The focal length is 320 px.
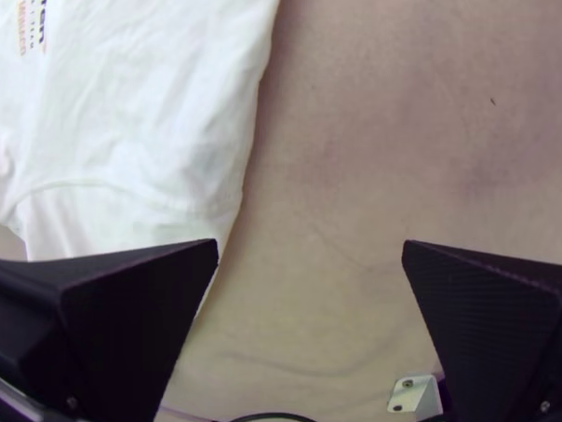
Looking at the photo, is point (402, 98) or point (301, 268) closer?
point (402, 98)

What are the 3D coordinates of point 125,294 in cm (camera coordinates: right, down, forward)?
(-3.4, 1.9, 6.3)

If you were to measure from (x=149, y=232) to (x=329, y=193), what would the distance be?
0.098 metres

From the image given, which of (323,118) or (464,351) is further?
(323,118)

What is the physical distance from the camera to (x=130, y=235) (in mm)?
168

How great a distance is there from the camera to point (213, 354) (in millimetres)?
208

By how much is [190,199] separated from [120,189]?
0.044 metres

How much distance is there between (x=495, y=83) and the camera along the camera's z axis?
104 millimetres

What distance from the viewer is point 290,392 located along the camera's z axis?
0.708ft

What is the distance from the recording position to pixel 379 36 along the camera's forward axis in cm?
10.7

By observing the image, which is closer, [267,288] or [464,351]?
[464,351]

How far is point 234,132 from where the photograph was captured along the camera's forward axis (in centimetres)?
13.5

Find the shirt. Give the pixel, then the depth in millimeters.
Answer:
(127, 121), 142 millimeters

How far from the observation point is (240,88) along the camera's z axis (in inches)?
4.95

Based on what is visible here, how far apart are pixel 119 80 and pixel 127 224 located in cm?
7.8

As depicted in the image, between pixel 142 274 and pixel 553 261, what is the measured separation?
199mm

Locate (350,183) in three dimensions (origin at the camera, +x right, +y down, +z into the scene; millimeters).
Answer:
(30, -11, 136)

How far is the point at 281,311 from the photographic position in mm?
176
